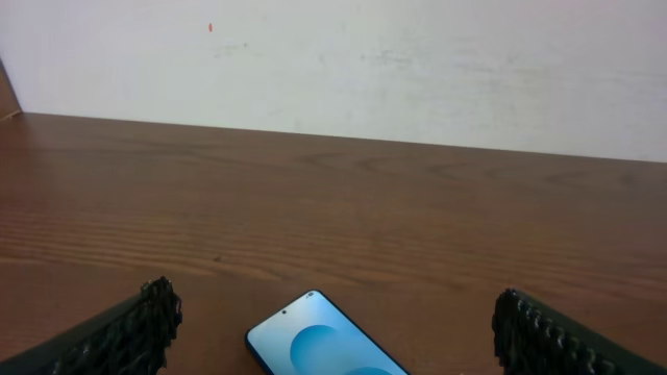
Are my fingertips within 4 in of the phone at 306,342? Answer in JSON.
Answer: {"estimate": false}
